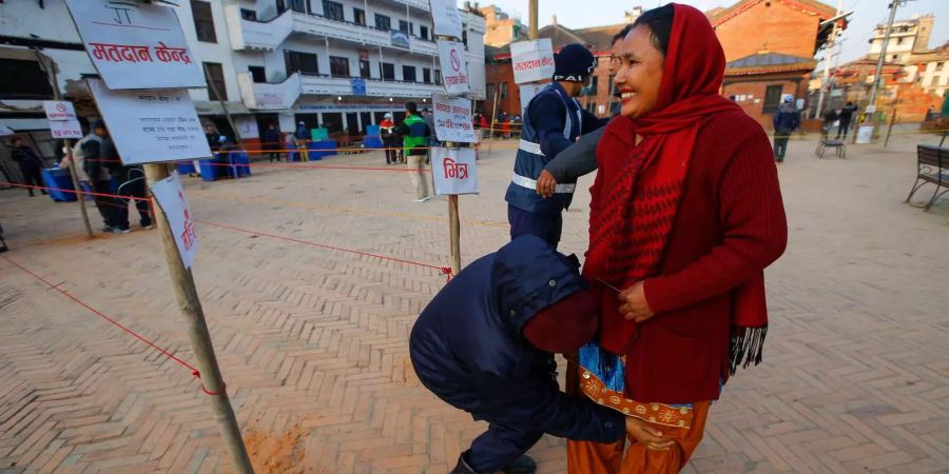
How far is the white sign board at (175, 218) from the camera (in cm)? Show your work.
Endpoints: (156, 181), (190, 267)
Actual span ≈ 33.7 cm
Span in pixels = √((190 - 156)² + (267 - 181)²) = 92 px
Focal length ≈ 420 px
Distance from the camera = focal length × actual span / span in pixels = 420 × 33.7 / 92 = 153.8 cm
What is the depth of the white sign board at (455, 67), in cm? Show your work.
Endpoints: (449, 40), (457, 95)
Actual span ≈ 38.1 cm
Span in pixels = √((457 - 449)² + (95 - 40)²) = 56 px
Distance from the camera = focal length × actual span / span in pixels = 420 × 38.1 / 56 = 285.8 cm
